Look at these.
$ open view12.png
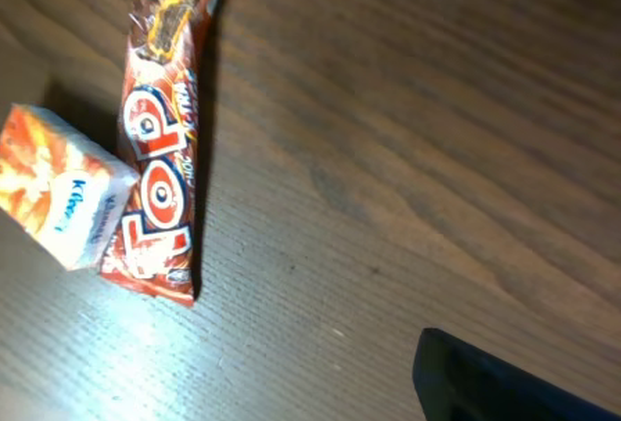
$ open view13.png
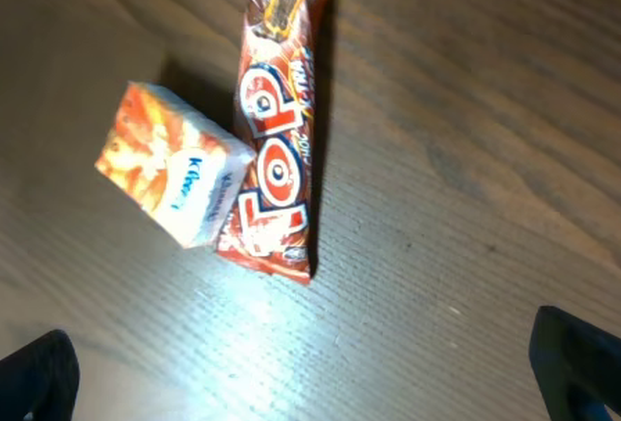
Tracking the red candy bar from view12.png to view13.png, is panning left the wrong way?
Yes.
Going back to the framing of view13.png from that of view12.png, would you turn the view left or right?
Left.
